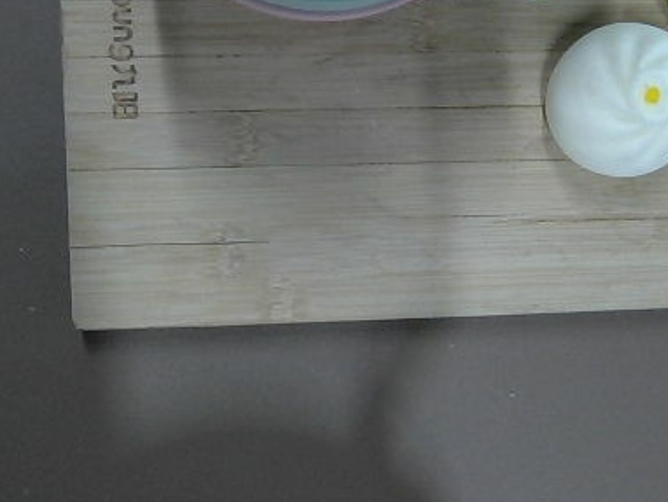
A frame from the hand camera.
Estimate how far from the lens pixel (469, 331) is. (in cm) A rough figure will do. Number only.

35

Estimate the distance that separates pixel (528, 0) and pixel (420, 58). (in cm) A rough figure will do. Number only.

5

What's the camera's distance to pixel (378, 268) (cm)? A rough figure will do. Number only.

33

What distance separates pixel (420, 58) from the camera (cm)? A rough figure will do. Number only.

33

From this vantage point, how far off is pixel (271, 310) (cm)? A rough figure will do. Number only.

33

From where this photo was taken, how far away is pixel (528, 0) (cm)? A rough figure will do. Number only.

33

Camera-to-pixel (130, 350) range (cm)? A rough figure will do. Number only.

34

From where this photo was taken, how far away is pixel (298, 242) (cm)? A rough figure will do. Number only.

33

